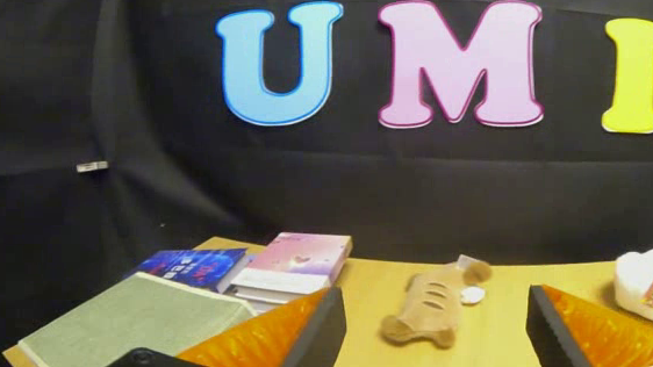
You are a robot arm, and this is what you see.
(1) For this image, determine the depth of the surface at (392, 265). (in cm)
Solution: 80.6 cm
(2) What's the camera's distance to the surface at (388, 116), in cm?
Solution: 81.2 cm
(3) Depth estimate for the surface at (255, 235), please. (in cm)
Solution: 108.0 cm
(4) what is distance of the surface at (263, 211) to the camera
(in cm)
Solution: 100.6 cm
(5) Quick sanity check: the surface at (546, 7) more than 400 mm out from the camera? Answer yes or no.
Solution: yes
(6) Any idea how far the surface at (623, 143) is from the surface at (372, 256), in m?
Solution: 0.680 m
